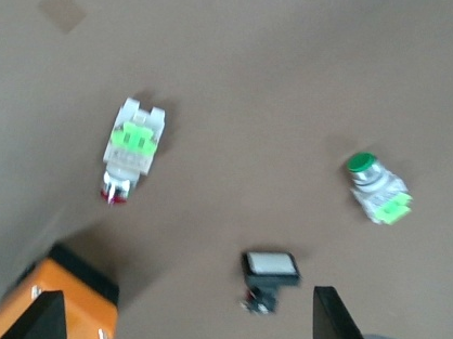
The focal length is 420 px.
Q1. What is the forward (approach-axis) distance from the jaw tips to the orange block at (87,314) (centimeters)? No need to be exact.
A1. Around 15 cm.

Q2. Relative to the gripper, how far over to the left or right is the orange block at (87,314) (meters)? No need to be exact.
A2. Left: 0.09 m.

